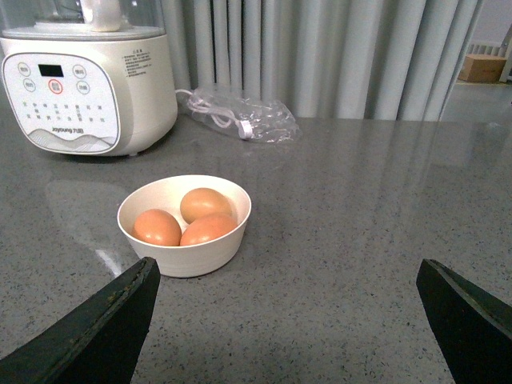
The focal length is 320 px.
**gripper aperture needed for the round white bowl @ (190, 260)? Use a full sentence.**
Side to side, the width of the round white bowl @ (190, 260) is about 106mm.

